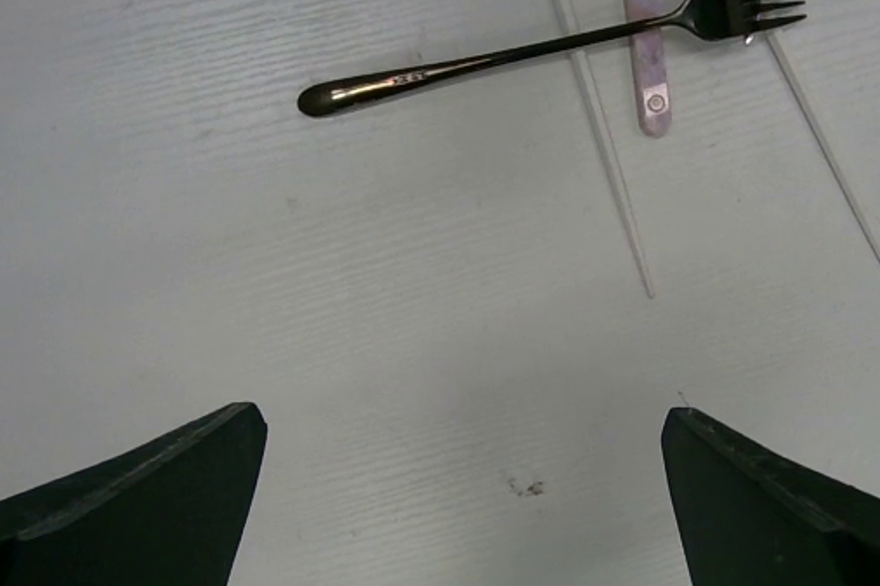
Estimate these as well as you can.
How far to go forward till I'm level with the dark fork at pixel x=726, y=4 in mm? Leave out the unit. 186
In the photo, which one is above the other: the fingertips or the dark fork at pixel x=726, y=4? the dark fork at pixel x=726, y=4
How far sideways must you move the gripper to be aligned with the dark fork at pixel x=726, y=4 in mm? 98 to the right
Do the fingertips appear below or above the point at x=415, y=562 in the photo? above
